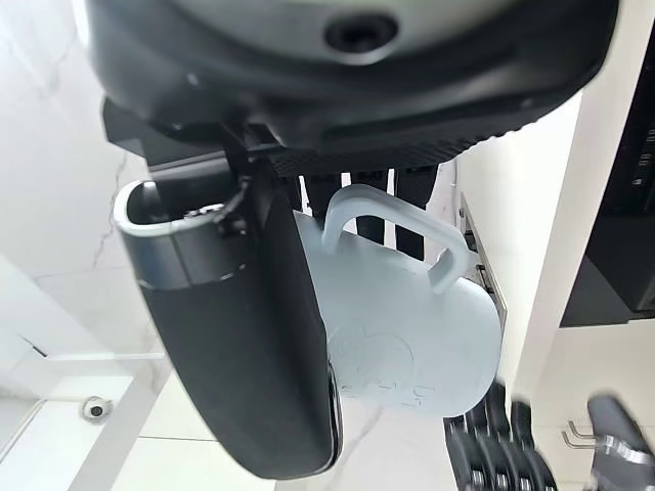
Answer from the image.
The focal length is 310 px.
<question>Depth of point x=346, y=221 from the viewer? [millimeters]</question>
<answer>Somewhere near 110 mm.</answer>
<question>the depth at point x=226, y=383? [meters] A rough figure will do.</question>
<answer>Around 0.07 m.</answer>
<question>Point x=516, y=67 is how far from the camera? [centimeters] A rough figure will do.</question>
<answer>Roughly 5 cm.</answer>
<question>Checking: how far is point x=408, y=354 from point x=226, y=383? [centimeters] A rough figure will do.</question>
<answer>It's about 8 cm.</answer>
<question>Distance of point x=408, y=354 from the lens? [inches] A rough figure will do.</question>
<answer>Roughly 5 in from the viewpoint.</answer>
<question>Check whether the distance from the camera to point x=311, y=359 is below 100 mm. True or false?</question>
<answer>true</answer>
